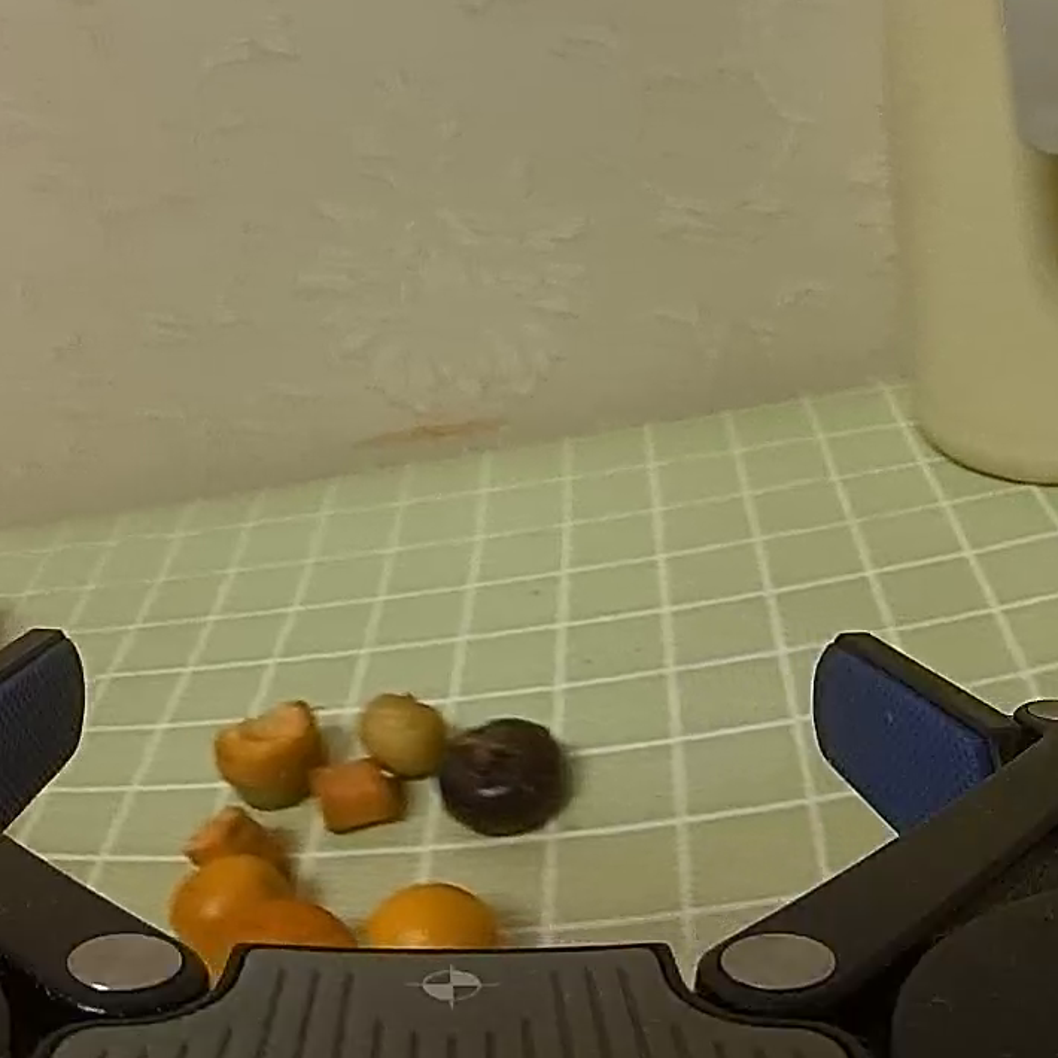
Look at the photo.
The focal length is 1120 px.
Prompt: Return the name of the smaller real object: the cream thermos jug or the dark fruit at <507, 772>.
Response: the dark fruit

Prompt: The camera is staying still. Which way should the cream thermos jug move so it's centred from side to side in the photo?
Response: left

Prompt: The cream thermos jug stays where it is. Does the orange fruit at <423, 912> need to be moved left or right to reach it?
Response: right

